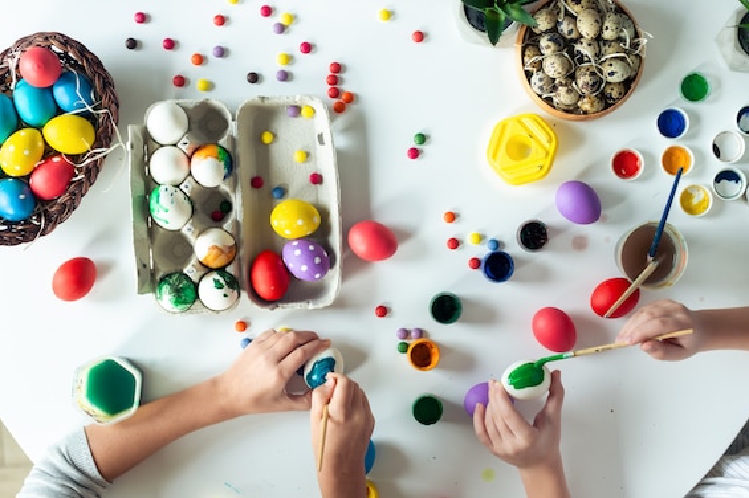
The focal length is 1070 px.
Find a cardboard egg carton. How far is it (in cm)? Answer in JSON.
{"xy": [243, 194], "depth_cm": 120.6}
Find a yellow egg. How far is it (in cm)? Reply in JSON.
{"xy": [69, 134], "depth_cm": 114.4}
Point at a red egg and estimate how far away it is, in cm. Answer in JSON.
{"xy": [269, 276], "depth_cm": 117.8}
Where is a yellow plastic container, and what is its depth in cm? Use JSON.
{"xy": [522, 149], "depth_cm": 121.5}
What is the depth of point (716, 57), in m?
1.226
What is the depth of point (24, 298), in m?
1.208
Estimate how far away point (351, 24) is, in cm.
122.3
